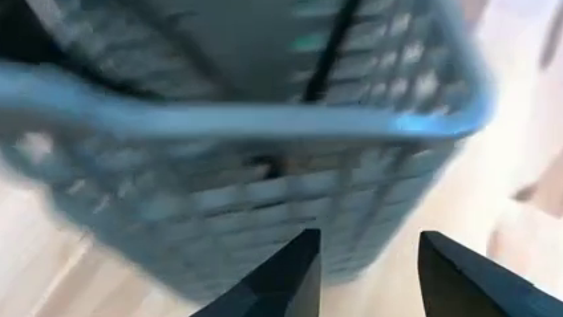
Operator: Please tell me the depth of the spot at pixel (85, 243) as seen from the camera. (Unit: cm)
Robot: 21.2 cm
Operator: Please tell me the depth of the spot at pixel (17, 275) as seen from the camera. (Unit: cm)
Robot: 20.6 cm
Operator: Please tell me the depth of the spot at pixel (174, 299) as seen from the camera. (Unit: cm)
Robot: 19.8 cm
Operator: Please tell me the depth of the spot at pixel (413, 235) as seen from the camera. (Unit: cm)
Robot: 21.1 cm
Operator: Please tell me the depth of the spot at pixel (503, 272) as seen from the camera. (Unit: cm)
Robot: 7.6 cm
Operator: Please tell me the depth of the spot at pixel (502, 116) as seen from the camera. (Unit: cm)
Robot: 24.5 cm
